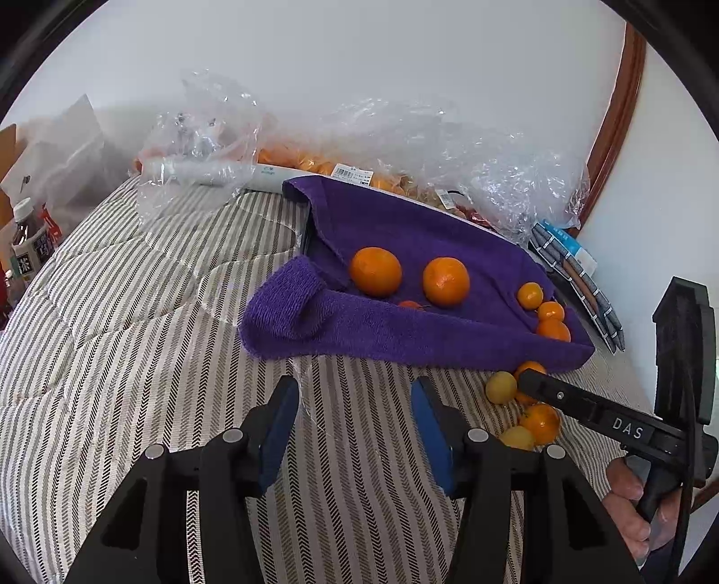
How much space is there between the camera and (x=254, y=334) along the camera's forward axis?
14.3 cm

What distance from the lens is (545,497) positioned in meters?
0.048

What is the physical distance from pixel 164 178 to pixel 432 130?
421mm

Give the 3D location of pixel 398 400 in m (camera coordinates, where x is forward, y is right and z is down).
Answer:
(0.160, 0.026, 0.054)

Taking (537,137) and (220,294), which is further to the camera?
(537,137)

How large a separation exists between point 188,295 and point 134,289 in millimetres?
46

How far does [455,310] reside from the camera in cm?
23.8

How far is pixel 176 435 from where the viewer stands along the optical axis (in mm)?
102

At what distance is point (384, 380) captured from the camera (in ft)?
0.547

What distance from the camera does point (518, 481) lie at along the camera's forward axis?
0.199ft

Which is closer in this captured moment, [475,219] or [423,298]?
[423,298]

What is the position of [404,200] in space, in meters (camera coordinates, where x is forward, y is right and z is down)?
(0.320, 0.061, -0.138)

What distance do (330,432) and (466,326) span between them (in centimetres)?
10.9

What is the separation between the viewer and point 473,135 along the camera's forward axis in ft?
1.283

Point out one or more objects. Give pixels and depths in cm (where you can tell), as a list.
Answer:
- bottle (28, 251)
- loose fruits (500, 386): 17.1 cm
- purple towel (432, 333): 17.0 cm

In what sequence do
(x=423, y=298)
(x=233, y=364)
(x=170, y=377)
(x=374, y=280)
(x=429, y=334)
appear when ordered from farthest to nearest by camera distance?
(x=423, y=298) > (x=374, y=280) > (x=429, y=334) > (x=233, y=364) > (x=170, y=377)

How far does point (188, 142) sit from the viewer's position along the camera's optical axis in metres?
0.213

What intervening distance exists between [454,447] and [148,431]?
0.439 feet
